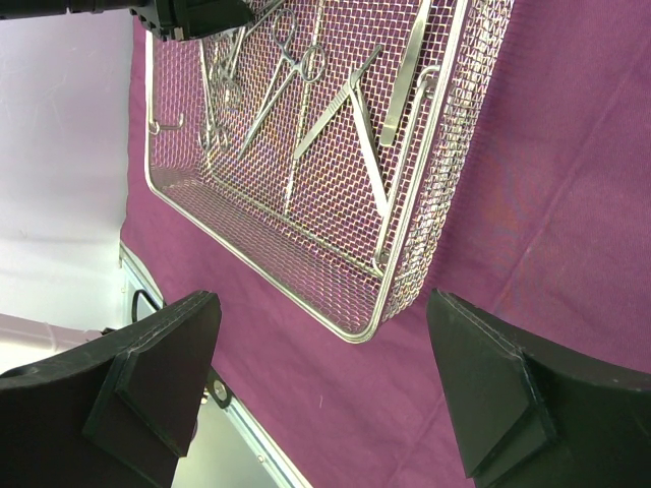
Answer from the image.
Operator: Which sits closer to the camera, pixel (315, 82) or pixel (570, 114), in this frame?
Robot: Looks like pixel (570, 114).
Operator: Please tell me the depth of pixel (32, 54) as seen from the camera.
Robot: Depth: 20.8 inches.
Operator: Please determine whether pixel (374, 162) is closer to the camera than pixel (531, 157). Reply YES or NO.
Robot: NO.
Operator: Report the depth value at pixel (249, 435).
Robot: About 21.1 inches from the camera.
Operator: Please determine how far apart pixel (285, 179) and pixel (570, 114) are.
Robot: The distance is about 9.7 inches.
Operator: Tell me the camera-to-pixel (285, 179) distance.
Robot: Pixel (285, 179) sits about 15.4 inches away.
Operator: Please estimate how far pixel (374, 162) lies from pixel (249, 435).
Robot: About 16.5 inches apart.
